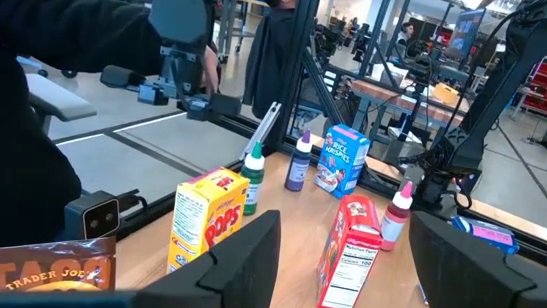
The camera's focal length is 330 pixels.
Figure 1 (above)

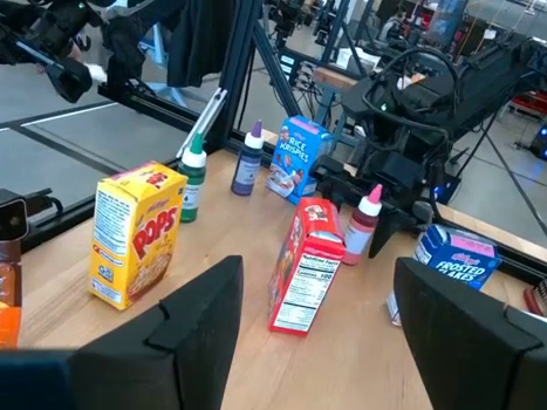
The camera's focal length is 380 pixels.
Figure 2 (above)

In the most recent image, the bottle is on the right.
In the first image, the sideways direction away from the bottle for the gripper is left.
